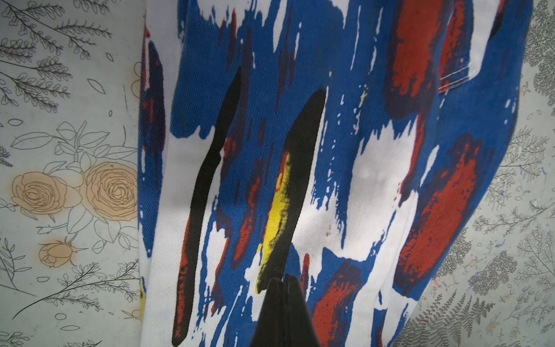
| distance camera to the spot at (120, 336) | 154 millimeters |
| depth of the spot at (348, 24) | 115 millimeters |
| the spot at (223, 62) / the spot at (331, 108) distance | 73 millimeters |
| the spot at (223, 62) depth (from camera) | 117 millimeters |
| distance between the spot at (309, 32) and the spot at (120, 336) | 247 millimeters |
